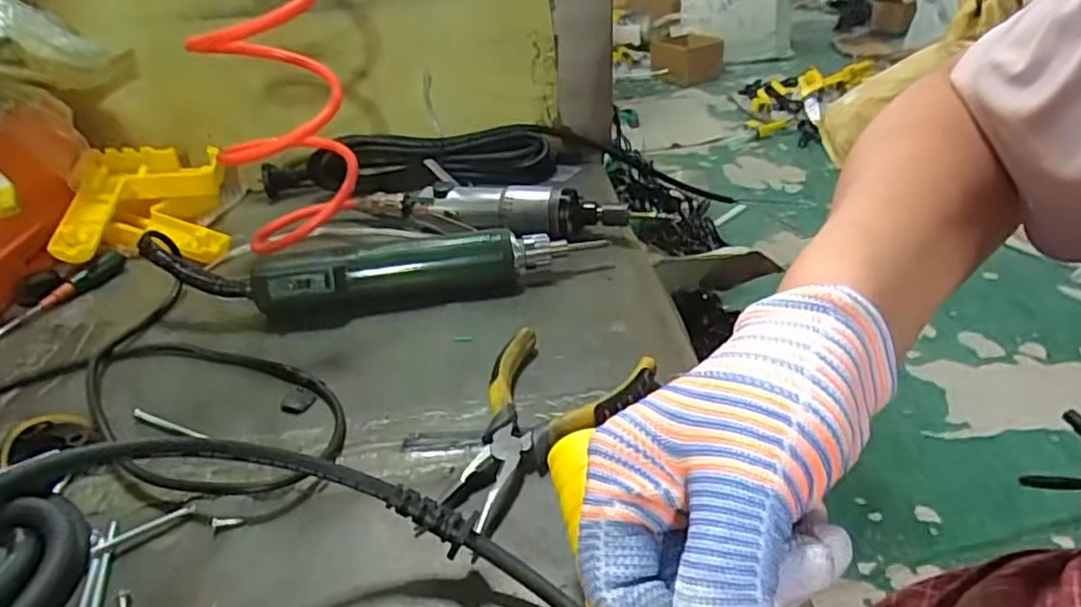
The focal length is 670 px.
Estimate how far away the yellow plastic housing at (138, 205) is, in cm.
58.4
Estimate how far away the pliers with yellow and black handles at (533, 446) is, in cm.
36.7
